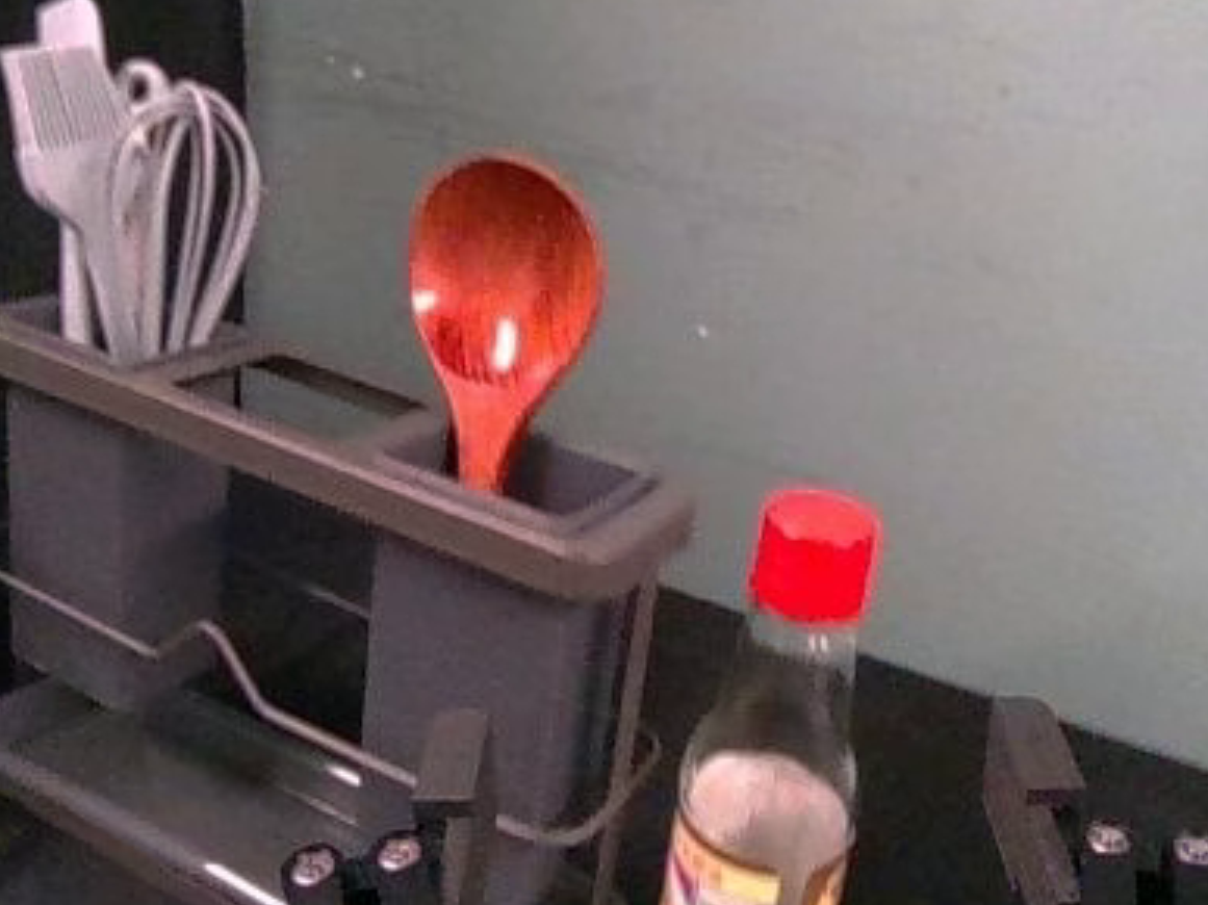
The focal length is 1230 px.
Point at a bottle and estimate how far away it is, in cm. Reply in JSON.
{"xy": [760, 853], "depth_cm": 30.9}
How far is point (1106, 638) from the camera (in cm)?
84.0
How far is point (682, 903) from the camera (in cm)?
32.2
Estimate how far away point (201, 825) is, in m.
0.391
